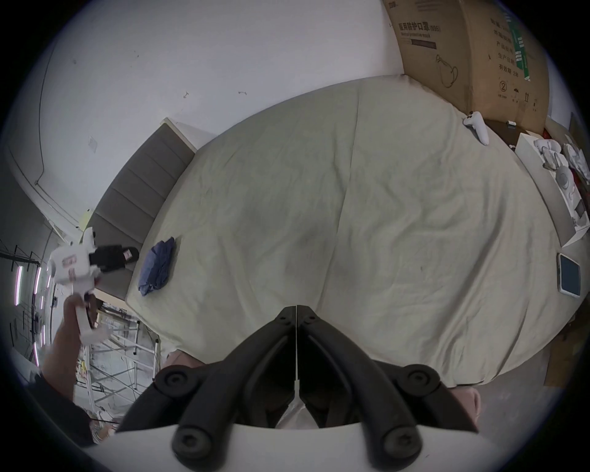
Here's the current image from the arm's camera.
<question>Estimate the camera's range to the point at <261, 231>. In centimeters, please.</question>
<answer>35.0cm or so.</answer>
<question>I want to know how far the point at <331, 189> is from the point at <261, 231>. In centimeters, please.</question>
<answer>I'd say 16.3cm.</answer>
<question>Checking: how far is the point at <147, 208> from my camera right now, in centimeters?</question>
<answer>It's roughly 76.2cm from the lens.</answer>
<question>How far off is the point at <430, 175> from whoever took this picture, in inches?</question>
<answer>The camera is 9.8in from the point at <430, 175>.</answer>
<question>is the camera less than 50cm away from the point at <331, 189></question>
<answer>yes</answer>
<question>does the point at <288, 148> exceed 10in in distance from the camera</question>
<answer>yes</answer>
